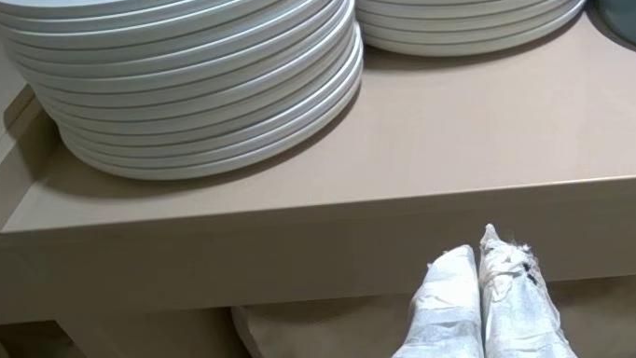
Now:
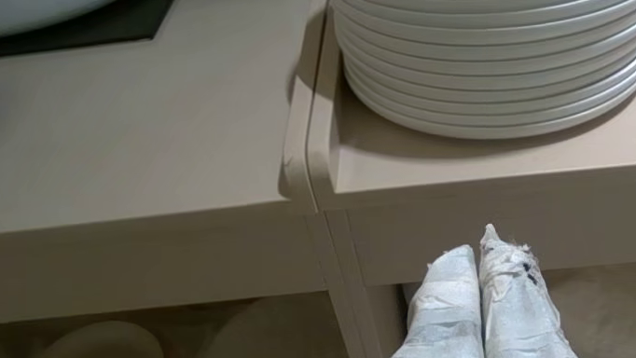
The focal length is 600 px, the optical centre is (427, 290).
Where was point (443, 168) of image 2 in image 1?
[109, 208]
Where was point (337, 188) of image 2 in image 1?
[2, 228]
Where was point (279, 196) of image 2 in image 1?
out of view
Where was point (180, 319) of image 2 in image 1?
[35, 332]
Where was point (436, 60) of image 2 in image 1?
[77, 106]
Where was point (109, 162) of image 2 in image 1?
out of view
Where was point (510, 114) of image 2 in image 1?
[165, 157]
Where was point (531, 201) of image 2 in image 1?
[195, 241]
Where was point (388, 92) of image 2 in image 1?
[69, 133]
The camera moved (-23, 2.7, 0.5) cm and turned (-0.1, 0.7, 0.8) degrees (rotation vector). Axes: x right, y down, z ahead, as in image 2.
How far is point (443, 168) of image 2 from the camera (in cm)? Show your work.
In image 1: (109, 208)
Lens distortion: small
With the camera's turn undone = (109, 208) rotated by (0.1, -0.7, -0.8) degrees = (98, 211)
Shift in x = 98 - 443 = -345 px
Pixels from centre = 98 - 427 = -329 px
Depth = (focal length × move right - pixels from centre × move ahead) / shift = (600 × (-23) - (-329) × 0.5) / (-345) = (-13800 - (-164.5)) / (-345) = -13635.5 / (-345) = 39.5 cm
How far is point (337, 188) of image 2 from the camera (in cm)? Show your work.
In image 1: (2, 228)
Lens distortion: small
With the camera's turn undone = (2, 228) rotated by (0.1, -0.7, -0.8) degrees = (-10, 232)
Shift in x = -10 - 337 = -347 px
Pixels from centre = -10 - 427 = -437 px
Depth = (focal length × move right - pixels from centre × move ahead) / shift = (600 × (-23) - (-437) × 0.5) / (-347) = (-13800 - (-218.5)) / (-347) = -13581.5 / (-347) = 39.1 cm
